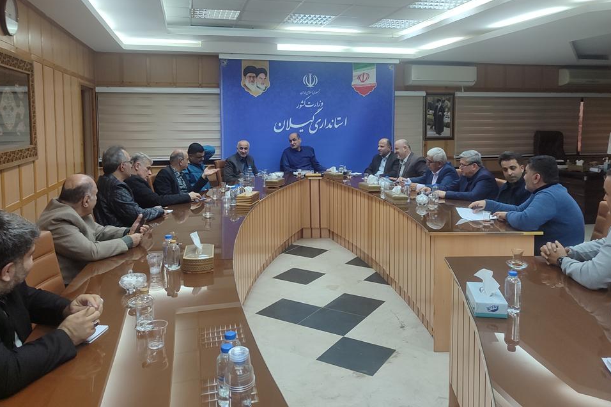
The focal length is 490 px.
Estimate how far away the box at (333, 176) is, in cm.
664.9
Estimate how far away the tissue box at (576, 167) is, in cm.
773.2
